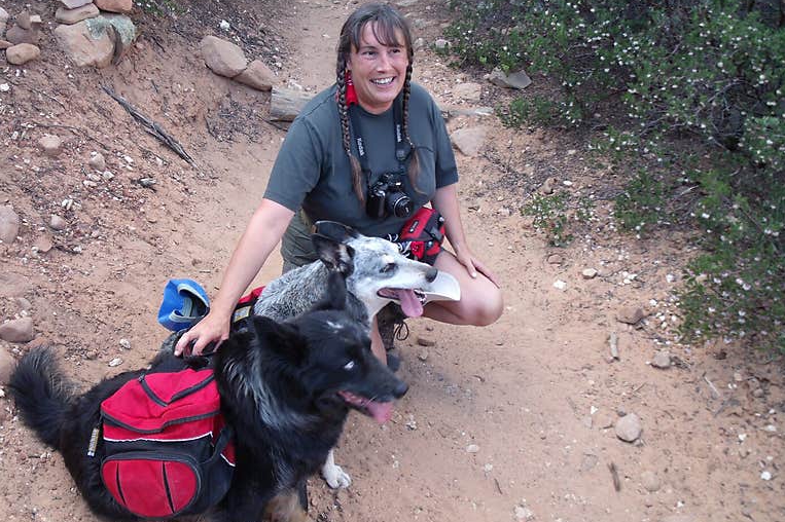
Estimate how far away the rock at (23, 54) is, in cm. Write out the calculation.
Endpoints: (5, 57), (40, 50)
Actual size: about 26.8 cm
Size in the image = sqrt((40 - 5)^2 + (57 - 50)^2) = 36 px
Focal length: about 700 px
Distance from the camera = focal length * actual size / size in the image = 700 * 26.8 / 36 = 521.1 cm
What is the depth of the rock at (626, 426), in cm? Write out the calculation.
Endpoints: (630, 412), (630, 443)
Actual size: about 16.7 cm
Size in the image = 443 - 412 = 31 px
Distance from the camera = focal length * actual size / size in the image = 700 * 16.7 / 31 = 377.1 cm
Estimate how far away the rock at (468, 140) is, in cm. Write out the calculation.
Endpoints: (450, 140), (487, 140)
Actual size: about 32.5 cm
Size in the image = 487 - 450 = 37 px
Distance from the camera = focal length * actual size / size in the image = 700 * 32.5 / 37 = 614.9 cm
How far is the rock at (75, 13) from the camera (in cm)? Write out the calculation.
Endpoints: (55, 17), (99, 11)
Actual size: about 36.5 cm
Size in the image = sqrt((99 - 55)^2 + (17 - 11)^2) = 44 px
Distance from the camera = focal length * actual size / size in the image = 700 * 36.5 / 44 = 580.7 cm
